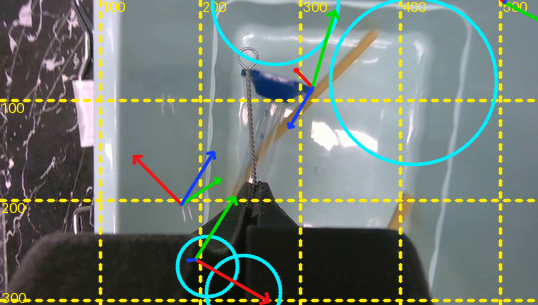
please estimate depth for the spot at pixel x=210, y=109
203mm.
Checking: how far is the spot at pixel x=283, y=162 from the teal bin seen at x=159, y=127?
131mm.
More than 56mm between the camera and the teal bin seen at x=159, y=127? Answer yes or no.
Yes.
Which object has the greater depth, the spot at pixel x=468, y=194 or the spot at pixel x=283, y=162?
The spot at pixel x=283, y=162.
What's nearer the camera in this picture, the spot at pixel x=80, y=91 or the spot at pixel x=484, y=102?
The spot at pixel x=484, y=102.
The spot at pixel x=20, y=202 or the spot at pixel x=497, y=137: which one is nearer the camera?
The spot at pixel x=497, y=137.
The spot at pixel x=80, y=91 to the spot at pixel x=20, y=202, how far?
139mm.
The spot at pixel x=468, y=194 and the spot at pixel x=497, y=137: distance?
42mm.
